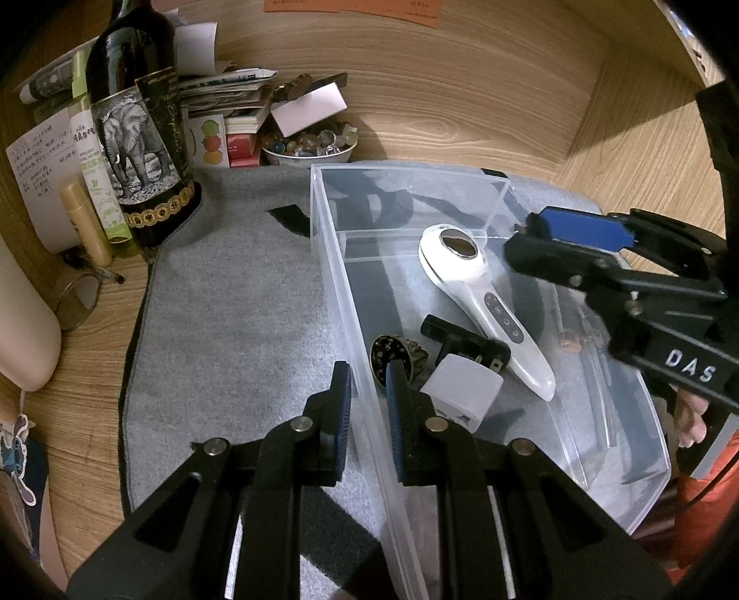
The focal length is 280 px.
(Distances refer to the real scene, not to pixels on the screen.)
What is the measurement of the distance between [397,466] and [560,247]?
10.2 centimetres

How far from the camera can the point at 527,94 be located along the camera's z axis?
300mm

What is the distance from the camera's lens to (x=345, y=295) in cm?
10.9

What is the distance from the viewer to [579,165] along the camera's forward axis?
370 mm

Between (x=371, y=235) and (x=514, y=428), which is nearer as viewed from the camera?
(x=514, y=428)

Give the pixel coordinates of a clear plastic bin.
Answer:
(323,257)

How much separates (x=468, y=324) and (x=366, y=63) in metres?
0.32

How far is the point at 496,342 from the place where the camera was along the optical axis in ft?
0.51

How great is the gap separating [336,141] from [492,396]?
0.27 meters

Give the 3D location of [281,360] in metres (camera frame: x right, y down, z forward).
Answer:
(-0.053, 0.037, 0.163)

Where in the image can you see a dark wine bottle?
(138,138)

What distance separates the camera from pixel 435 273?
0.20m

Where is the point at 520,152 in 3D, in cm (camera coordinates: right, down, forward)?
(25.7, -25.0, 38.9)

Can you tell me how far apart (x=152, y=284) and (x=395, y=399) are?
0.20 m

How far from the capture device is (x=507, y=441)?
5.83 inches

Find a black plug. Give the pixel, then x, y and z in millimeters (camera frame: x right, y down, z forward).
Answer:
(457, 336), at (51, 22, 160)

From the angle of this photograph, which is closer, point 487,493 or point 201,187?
point 487,493

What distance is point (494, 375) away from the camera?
13.3cm

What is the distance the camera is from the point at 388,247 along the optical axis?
229 millimetres

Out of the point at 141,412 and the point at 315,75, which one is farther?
the point at 315,75

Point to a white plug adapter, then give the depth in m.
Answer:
(462, 392), 0.129 m
